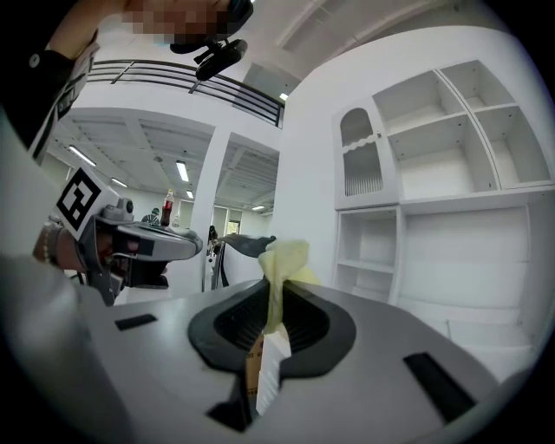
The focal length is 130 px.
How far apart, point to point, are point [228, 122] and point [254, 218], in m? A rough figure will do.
3.7
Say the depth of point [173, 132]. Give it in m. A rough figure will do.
1.6
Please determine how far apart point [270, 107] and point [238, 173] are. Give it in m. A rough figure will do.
1.7
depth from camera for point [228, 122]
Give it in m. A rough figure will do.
1.4
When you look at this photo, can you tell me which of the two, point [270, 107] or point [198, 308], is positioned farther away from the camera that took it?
point [270, 107]
